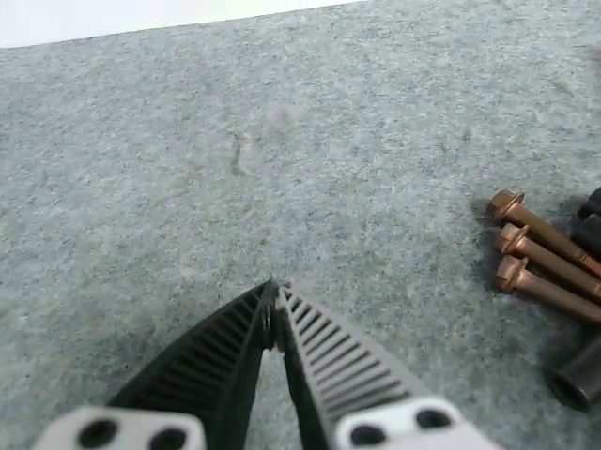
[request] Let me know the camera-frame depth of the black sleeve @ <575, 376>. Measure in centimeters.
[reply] The camera is 14.8 cm from the black sleeve @ <575, 376>.
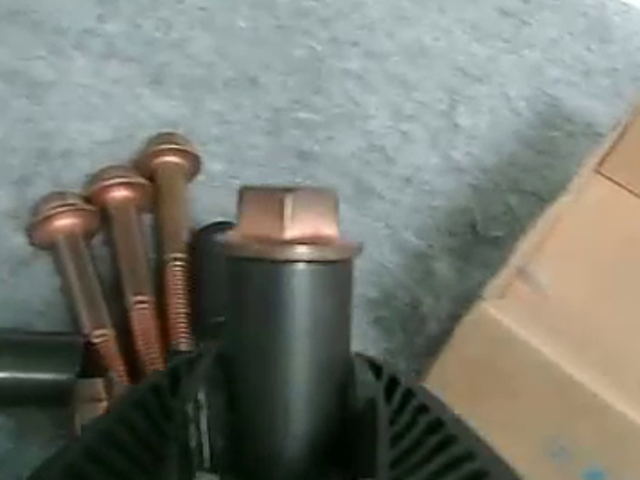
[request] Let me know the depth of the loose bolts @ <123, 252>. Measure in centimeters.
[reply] The camera is 21.7 cm from the loose bolts @ <123, 252>.
